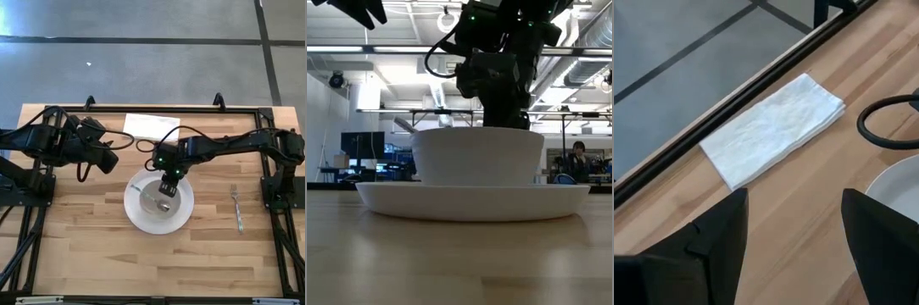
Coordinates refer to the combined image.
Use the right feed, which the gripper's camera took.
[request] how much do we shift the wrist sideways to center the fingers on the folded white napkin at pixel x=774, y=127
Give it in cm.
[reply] 1.4 cm to the left
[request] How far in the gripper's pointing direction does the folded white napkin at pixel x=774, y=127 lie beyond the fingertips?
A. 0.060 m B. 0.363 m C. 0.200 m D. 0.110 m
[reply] B.
